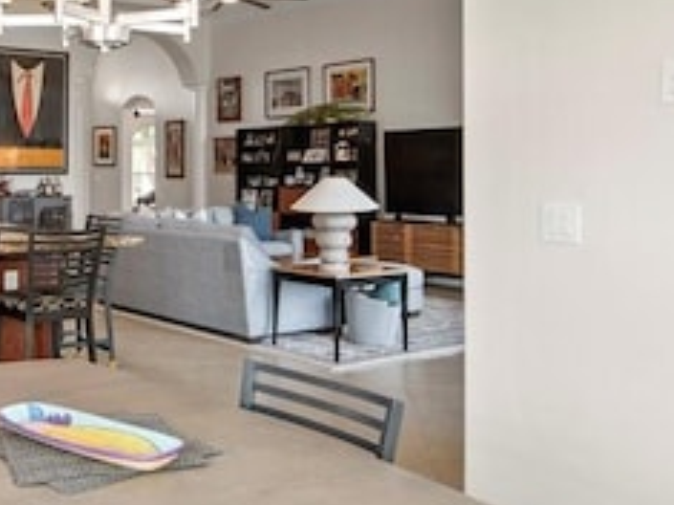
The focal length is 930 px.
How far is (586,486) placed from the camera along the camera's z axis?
2794 millimetres

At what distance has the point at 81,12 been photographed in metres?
2.27

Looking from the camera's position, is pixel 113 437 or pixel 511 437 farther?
pixel 511 437

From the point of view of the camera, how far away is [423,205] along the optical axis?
32.7 feet

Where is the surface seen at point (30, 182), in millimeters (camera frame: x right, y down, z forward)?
(-3888, -896, 11325)

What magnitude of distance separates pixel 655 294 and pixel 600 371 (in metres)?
0.27

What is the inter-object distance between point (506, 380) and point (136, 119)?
10.7 m

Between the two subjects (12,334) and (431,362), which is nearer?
(12,334)

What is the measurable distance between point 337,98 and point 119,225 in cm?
412

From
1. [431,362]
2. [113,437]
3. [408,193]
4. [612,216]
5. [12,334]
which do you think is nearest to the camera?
[113,437]

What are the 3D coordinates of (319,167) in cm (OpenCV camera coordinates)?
(-25, -97, 1086)

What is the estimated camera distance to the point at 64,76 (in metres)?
11.5

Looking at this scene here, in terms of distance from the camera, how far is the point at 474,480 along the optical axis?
3058mm

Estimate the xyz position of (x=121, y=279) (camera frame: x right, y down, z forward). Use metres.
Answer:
(-1.82, 0.23, 7.64)

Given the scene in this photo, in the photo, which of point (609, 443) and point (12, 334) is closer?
point (609, 443)

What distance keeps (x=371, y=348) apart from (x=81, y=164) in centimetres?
650

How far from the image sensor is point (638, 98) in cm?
264

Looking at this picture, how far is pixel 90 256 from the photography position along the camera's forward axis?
16.1 ft

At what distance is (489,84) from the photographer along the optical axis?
9.75 feet

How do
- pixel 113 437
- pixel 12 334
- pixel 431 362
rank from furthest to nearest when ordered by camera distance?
pixel 431 362, pixel 12 334, pixel 113 437

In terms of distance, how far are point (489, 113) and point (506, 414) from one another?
3.00 feet

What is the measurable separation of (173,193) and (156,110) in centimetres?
121

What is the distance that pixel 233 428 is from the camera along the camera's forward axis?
1.85 m
